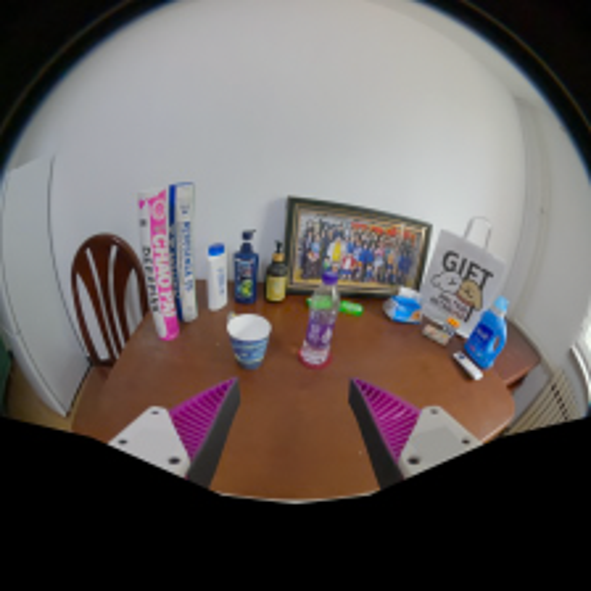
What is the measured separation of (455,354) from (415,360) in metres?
0.172

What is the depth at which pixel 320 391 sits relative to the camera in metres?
0.478

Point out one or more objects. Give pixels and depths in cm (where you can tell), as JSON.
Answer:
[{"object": "white cup", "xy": [249, 339], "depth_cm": 48.3}, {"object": "white gift bag", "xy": [465, 275], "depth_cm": 67.3}, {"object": "blue bottle", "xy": [486, 336], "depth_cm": 56.3}, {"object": "clear plastic bottle", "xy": [320, 328]}, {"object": "wooden chair", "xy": [106, 288], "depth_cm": 66.8}]

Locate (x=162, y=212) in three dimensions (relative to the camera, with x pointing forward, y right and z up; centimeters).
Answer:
(40.7, -28.7, 17.4)

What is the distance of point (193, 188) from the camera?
1.581ft

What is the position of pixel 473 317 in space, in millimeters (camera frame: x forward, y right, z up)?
(668, 661, -89)

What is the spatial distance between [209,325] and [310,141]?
694 millimetres

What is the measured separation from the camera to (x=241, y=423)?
1.255 ft

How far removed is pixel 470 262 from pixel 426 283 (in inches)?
8.33

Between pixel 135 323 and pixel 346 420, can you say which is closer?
pixel 346 420

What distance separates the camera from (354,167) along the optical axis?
2.417 feet

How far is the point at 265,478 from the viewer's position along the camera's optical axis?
0.286 m

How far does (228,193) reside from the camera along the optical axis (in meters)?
0.732

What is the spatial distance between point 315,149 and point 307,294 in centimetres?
53.7

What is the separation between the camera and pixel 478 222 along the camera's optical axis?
884 millimetres

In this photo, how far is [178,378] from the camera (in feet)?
1.456

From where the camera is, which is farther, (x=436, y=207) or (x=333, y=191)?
(x=436, y=207)

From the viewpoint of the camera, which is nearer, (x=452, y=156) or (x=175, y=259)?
(x=175, y=259)
